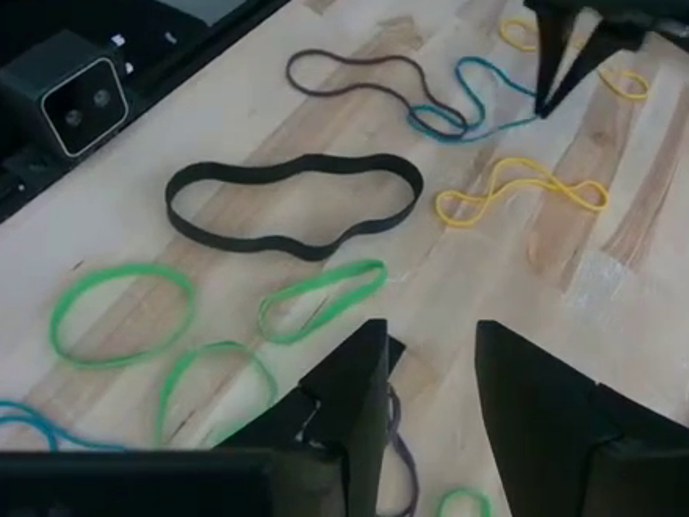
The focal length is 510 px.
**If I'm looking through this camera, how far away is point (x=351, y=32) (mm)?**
378 millimeters.

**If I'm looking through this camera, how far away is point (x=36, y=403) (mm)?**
236 millimeters.

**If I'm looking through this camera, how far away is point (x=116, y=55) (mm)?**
273 millimeters.

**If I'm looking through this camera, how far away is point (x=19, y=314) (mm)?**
251 millimeters.

